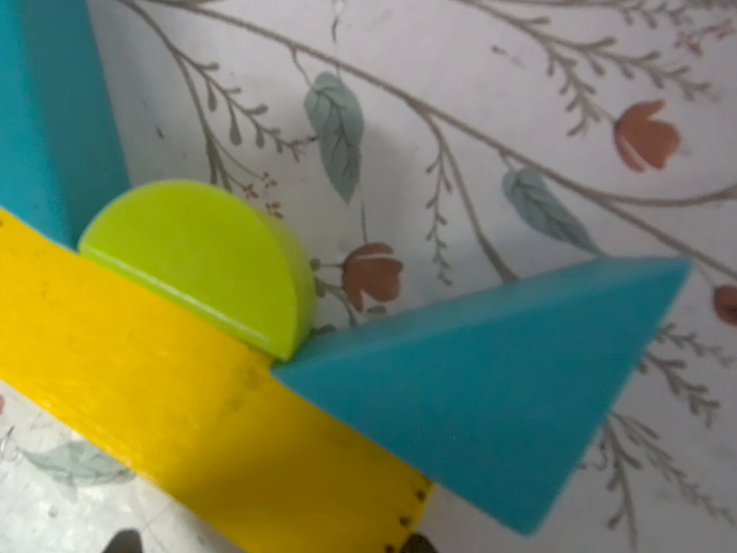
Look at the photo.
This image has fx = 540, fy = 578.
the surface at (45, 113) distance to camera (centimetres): 7.7
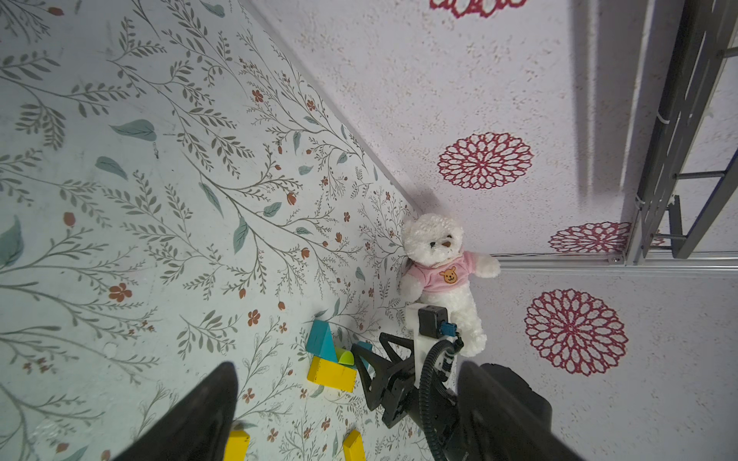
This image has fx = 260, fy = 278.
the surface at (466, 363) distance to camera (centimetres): 9.4
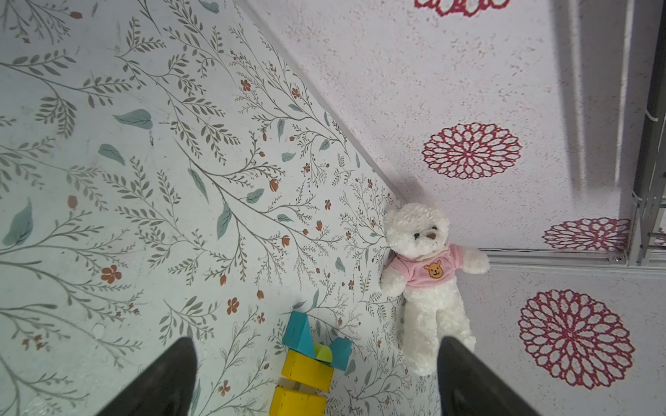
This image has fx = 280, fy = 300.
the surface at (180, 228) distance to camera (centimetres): 28.9
